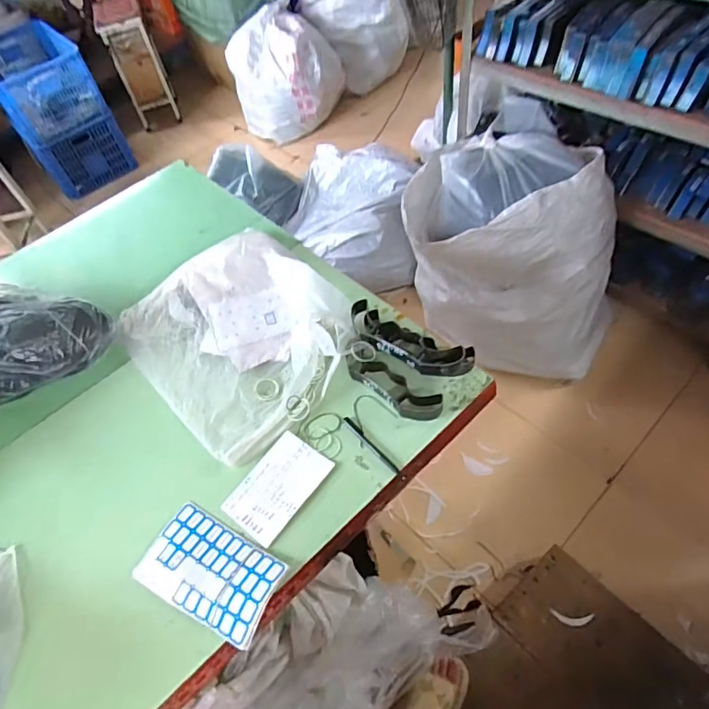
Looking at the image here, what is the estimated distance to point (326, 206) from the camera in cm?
192.1

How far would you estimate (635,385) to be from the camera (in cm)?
156.0

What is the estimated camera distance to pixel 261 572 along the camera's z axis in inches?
26.88

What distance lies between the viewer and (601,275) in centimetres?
146.7

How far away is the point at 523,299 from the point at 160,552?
1176mm

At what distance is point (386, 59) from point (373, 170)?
42.98 inches

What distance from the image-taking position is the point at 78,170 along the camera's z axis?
2.38 meters

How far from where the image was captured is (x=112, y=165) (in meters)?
2.50

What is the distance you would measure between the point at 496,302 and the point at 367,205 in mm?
676

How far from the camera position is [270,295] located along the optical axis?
0.97 metres

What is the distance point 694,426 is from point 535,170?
0.88m

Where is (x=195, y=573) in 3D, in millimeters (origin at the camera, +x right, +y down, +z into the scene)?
(-220, 305, 698)

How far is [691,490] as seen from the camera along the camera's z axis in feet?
4.53

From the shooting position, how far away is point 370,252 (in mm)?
1791

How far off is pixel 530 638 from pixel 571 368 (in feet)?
2.61

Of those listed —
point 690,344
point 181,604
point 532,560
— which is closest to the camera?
point 181,604

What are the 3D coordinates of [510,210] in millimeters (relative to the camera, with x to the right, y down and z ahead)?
(417, -387, 1347)

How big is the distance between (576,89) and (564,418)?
3.072 feet

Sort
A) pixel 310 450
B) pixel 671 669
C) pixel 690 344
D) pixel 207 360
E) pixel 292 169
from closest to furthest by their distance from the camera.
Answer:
pixel 310 450 → pixel 207 360 → pixel 671 669 → pixel 690 344 → pixel 292 169

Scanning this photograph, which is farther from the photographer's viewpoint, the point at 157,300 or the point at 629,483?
the point at 629,483

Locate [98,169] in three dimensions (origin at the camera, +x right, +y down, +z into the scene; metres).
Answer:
(-1.247, -0.901, 2.443)

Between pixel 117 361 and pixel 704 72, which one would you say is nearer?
pixel 117 361

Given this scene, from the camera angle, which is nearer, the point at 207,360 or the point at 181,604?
the point at 181,604
